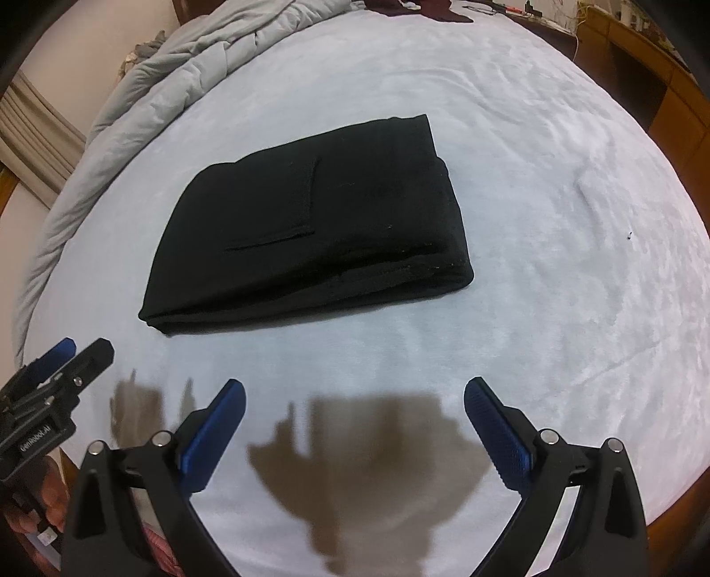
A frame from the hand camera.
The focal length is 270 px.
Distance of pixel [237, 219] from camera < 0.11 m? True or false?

False.

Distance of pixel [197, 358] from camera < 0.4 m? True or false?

True.

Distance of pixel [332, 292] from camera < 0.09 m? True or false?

False.

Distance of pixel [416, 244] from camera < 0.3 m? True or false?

True.

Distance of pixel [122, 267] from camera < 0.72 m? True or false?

True.

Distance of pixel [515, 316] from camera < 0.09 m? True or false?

False.

